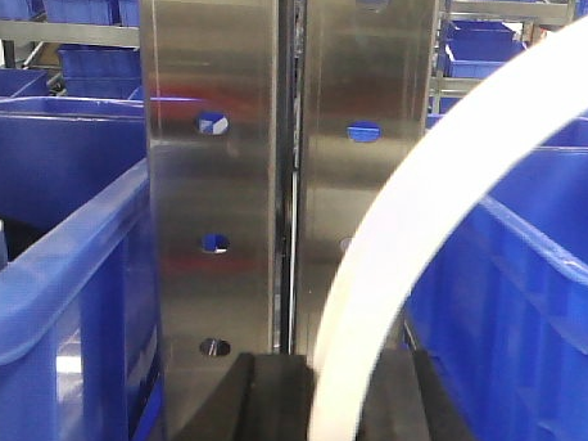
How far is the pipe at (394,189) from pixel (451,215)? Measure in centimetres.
0.9 centimetres
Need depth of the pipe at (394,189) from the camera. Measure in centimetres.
9.2 centimetres
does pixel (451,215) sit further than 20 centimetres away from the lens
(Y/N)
N
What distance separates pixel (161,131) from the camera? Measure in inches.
9.0 inches
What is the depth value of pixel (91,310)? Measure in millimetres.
258 millimetres
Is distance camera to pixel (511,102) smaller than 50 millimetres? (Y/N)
N
